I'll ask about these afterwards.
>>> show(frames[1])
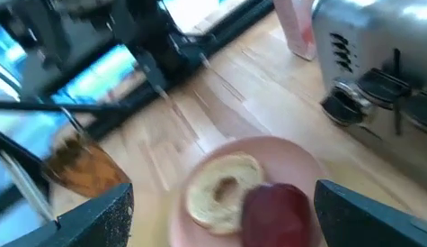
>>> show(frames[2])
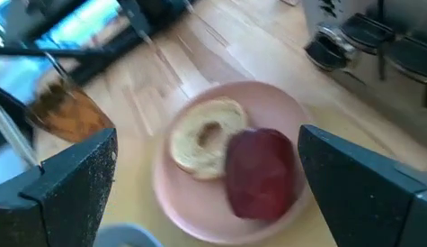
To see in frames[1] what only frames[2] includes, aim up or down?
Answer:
Down.
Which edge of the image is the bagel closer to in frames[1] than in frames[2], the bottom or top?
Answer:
Bottom.
